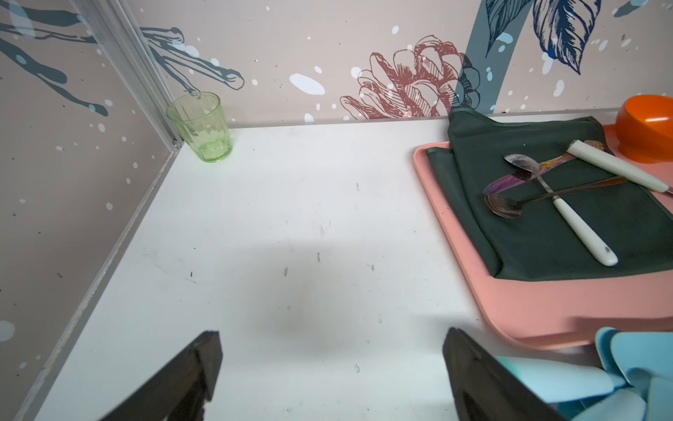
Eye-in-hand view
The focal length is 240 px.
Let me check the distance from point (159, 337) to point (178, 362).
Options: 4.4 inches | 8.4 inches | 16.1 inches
8.4 inches
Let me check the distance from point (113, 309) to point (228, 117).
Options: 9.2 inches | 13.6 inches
13.6 inches
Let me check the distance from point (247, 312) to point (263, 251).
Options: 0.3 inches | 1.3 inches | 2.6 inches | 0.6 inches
2.6 inches
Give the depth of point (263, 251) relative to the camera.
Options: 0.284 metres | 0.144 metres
0.284 metres
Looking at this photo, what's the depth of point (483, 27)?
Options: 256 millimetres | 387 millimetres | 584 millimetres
387 millimetres
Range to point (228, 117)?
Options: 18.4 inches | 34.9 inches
18.4 inches
